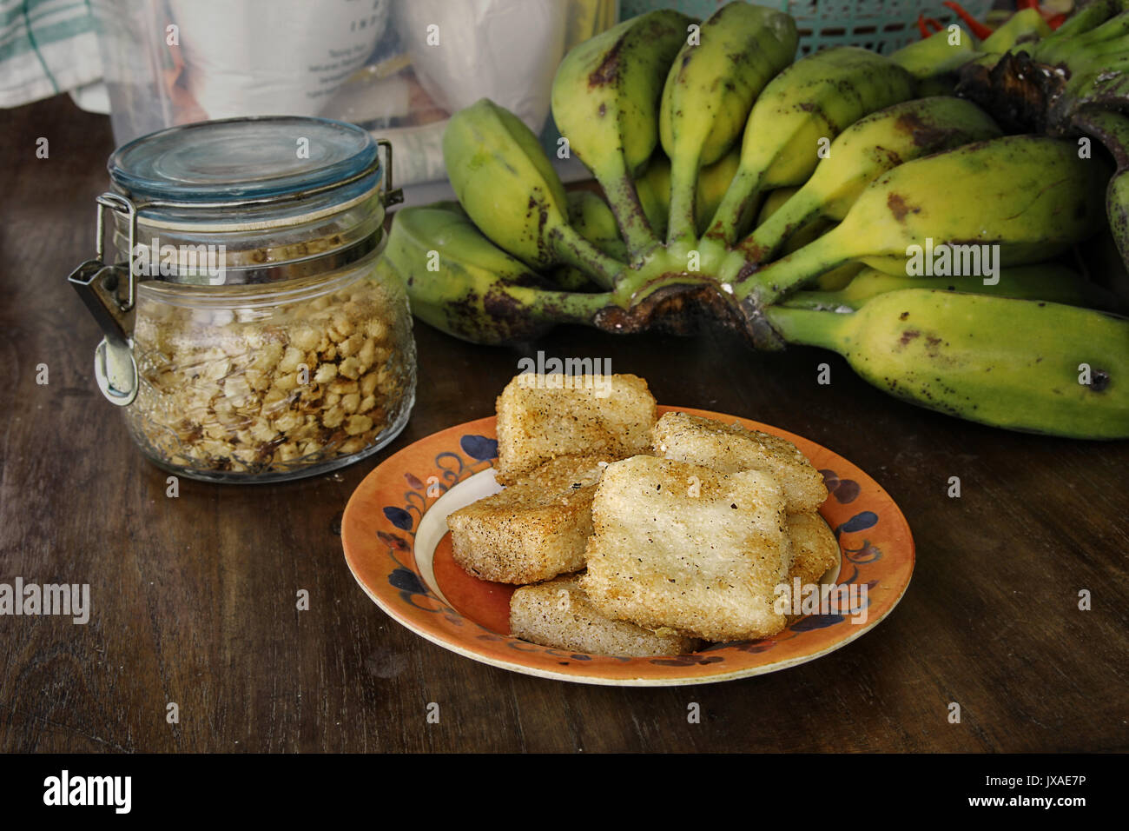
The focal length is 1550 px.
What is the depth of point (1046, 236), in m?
0.604
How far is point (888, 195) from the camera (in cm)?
60.5
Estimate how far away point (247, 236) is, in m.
0.548
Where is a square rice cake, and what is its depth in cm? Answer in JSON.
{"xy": [689, 548], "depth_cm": 48.8}
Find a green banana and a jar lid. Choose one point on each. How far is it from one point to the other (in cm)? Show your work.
Green banana: at (951, 214), depth ≈ 59.6 cm
Jar lid: at (245, 162), depth ≈ 56.4 cm
Offset across the image ≈ 26.6 cm
Depth offset = 59.6 - 56.4 = 3.2 cm
Straight-line distance = √(offset across the image² + depth offset²) = √(26.6² + 3.2²) = 26.8 cm
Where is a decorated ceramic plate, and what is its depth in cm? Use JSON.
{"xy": [481, 606], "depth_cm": 51.6}
